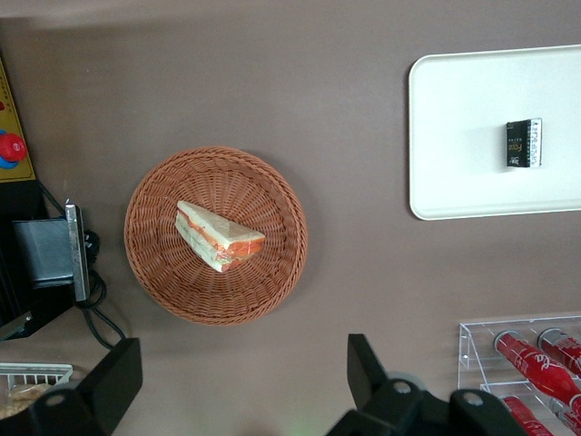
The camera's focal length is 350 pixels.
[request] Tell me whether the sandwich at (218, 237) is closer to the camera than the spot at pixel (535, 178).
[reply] Yes.
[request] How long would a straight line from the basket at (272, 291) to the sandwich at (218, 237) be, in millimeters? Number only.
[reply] 154
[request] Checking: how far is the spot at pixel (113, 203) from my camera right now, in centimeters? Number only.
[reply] 61.0
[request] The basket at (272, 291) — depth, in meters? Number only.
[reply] 0.596
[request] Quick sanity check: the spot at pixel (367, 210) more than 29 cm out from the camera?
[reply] Yes.
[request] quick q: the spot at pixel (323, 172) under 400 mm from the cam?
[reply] No.
